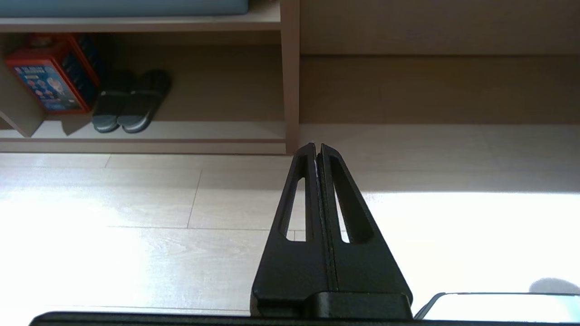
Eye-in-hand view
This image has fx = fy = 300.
Need depth of the point at x=61, y=134 from the camera. (in centimeters) Use a full sentence.
The point at x=61, y=134 has a depth from the camera of 90.6 cm.
So how far away from us is the point at x=461, y=127 in this picture? (in centimeters) Use a full sentence.
Measured from the camera, the point at x=461, y=127 is 97.9 cm away.
For my depth test, please say which of the point at x=46, y=105 and the point at x=285, y=79 is the farther object. Use a full sentence.
Between the point at x=46, y=105 and the point at x=285, y=79, the greater distance from the camera belongs to the point at x=46, y=105.
dist the point at x=461, y=127 to the point at x=46, y=105? (in centimeters) Use a full sentence.
In the real scene, the point at x=461, y=127 and the point at x=46, y=105 are separated by 134.4 cm, point to point.
